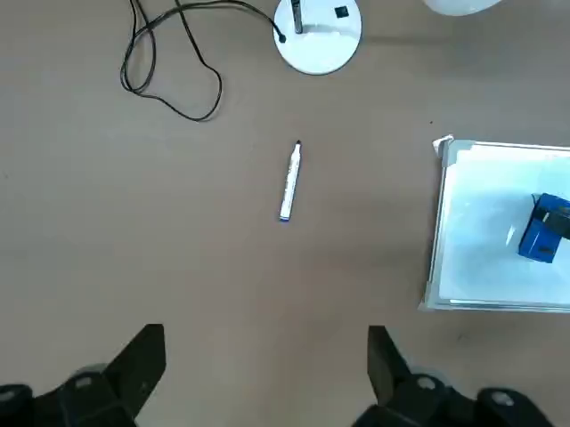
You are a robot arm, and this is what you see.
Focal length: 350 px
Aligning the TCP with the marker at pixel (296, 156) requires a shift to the right.
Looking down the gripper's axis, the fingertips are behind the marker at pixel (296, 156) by 432 millimeters.
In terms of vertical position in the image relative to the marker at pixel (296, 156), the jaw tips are further down.
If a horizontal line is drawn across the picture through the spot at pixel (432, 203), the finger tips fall below it.
